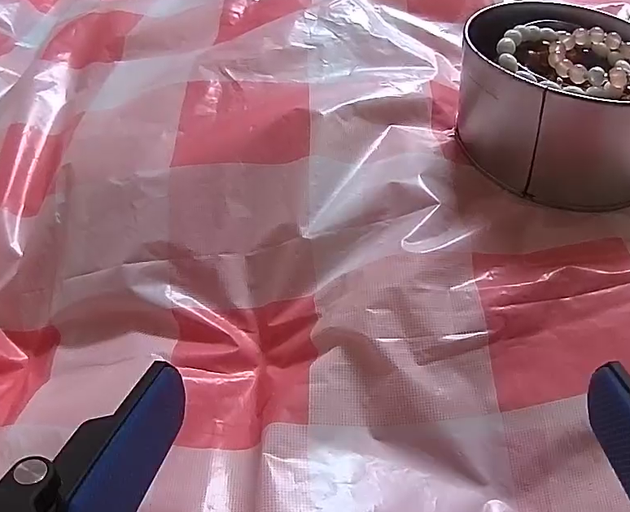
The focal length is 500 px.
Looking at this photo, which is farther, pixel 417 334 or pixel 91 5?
pixel 91 5

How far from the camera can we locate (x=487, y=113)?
177 millimetres

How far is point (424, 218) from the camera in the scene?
173 mm

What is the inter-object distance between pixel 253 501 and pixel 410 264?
8.8 cm

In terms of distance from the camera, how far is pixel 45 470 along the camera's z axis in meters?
0.07

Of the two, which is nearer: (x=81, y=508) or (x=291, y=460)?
(x=81, y=508)

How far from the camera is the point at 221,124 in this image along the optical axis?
20.3 centimetres

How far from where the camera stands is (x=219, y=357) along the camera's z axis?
0.17 m

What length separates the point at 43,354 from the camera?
0.18m

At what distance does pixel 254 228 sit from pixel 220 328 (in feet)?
0.13

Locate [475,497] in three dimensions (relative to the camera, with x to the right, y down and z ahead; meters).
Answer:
(0.042, 0.067, 0.121)

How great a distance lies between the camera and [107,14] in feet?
0.96

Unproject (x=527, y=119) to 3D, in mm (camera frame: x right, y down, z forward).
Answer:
(74, -48, 161)

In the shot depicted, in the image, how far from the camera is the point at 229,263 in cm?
18.2

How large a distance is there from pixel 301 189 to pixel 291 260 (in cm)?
2.8

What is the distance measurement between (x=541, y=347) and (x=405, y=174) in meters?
0.08

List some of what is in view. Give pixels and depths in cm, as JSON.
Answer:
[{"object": "checked plastic sheet", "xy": [241, 153], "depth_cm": 19.4}, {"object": "round metal tin", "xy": [566, 153], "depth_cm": 16.1}]

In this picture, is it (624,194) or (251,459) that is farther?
(624,194)
